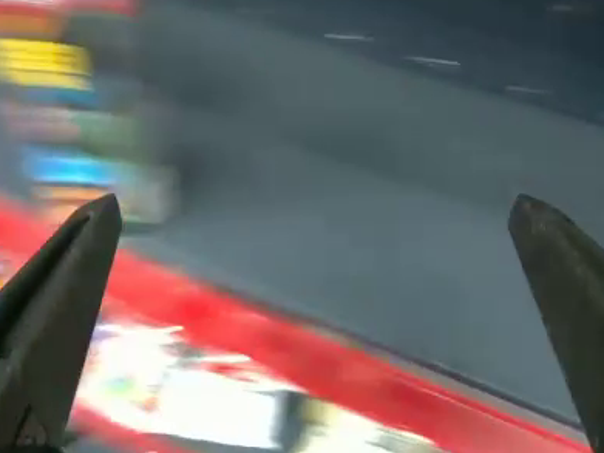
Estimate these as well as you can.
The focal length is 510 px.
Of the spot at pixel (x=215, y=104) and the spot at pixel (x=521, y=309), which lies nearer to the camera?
the spot at pixel (x=521, y=309)
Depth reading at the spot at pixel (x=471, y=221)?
372 millimeters
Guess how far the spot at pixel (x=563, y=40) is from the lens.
434 millimeters
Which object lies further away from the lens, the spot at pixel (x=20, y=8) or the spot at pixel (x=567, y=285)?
the spot at pixel (x=20, y=8)
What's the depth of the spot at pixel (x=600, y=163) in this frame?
443 millimeters
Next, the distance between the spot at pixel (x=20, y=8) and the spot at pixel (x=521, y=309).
312 millimeters
